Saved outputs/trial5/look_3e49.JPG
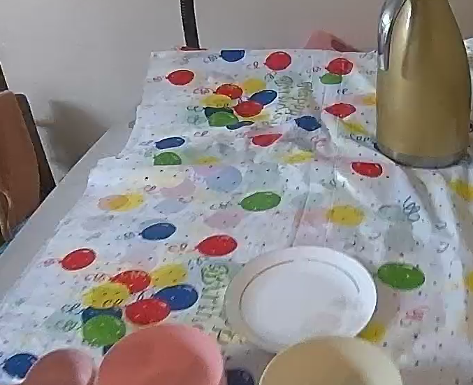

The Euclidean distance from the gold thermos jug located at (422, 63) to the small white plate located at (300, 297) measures 357 millimetres.
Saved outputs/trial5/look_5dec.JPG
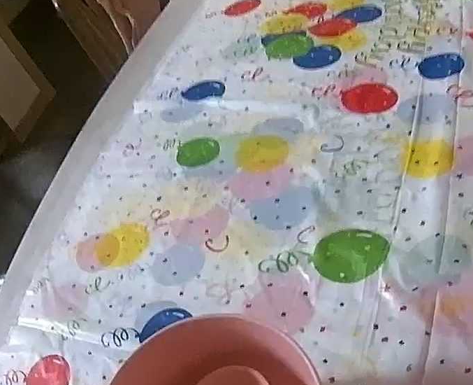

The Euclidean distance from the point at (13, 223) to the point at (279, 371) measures 1030 millimetres.
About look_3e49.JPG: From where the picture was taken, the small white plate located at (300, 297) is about 540 millimetres away.
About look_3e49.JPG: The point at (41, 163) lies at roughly 1365 millimetres from the camera.
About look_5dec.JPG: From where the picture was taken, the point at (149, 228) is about 444 millimetres away.
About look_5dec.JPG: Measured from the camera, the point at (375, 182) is 385 millimetres away.
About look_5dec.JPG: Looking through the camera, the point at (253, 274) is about 370 millimetres away.
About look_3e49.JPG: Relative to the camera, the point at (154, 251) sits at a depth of 648 millimetres.
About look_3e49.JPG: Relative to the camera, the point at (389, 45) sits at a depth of 633 millimetres.
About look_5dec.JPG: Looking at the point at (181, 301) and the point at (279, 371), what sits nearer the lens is the point at (279, 371).
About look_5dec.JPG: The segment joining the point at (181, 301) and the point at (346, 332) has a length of 128 millimetres.
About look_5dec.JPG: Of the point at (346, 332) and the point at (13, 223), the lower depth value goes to the point at (346, 332).
